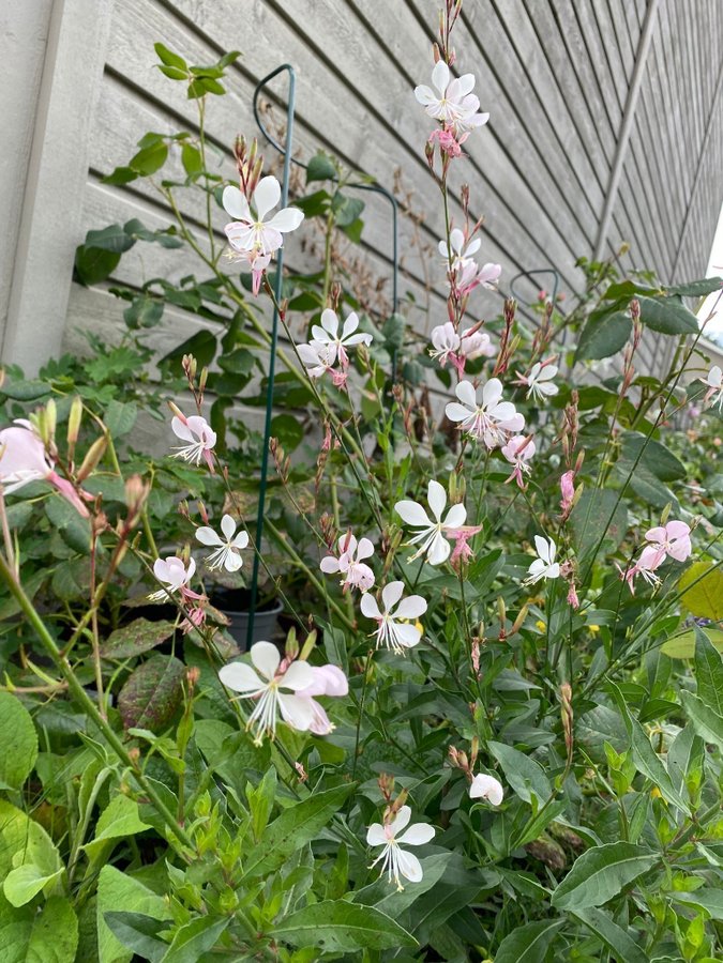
### Does the green leaf located at [342, 928] have a width larger than 40 mm? Yes or no?
no

### From the camera, how far is the white gaura flower located at [272, 690]? Use millimeters. Roughly is fine. Tell me briefly.
341 mm.

### More than 12 mm wide: is that true of the white gaura flower located at [272, 690]? Yes or no?
yes

### Is the white petal flower cluster located at [485, 413]'s width under 20 mm? Yes or no?
no

